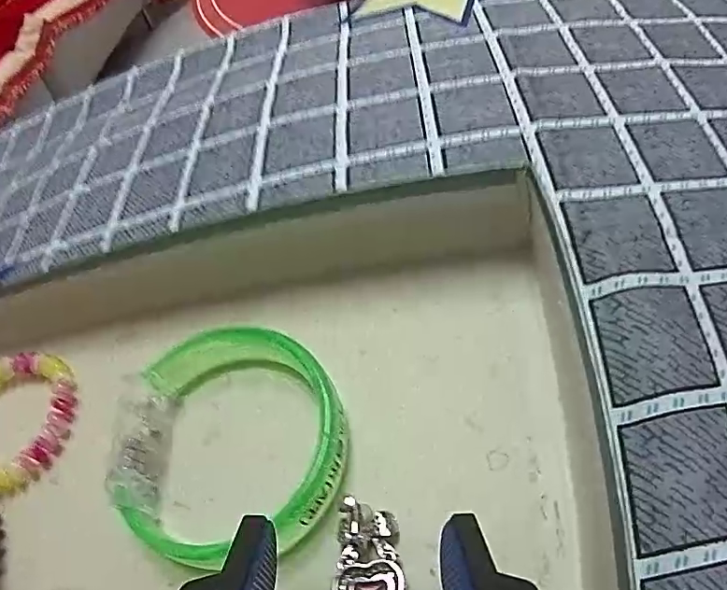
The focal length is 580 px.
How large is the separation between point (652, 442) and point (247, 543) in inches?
4.27

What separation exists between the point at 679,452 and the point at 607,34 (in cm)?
22.2

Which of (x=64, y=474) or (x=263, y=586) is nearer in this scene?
(x=263, y=586)

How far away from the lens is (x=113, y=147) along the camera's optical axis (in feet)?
1.037

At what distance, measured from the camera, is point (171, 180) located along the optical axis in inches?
10.69

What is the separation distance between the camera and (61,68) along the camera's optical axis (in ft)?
4.265

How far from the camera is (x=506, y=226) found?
174 mm

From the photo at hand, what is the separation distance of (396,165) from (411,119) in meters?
0.032

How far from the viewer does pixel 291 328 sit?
189 mm

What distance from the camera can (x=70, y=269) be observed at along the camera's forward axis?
199 mm

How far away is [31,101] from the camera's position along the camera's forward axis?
3.785 feet

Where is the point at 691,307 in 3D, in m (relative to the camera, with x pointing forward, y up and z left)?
(0.159, 0.000, -0.102)

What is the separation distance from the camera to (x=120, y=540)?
158mm

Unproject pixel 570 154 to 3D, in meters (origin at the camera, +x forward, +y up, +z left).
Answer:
(0.210, 0.057, -0.079)

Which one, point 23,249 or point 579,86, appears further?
point 23,249

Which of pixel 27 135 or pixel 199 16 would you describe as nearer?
pixel 27 135

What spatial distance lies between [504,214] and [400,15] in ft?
0.677

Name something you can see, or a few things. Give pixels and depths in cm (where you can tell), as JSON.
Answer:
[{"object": "translucent green plastic bangle", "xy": [231, 448]}, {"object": "pink stone", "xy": [371, 583], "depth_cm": 12.9}]
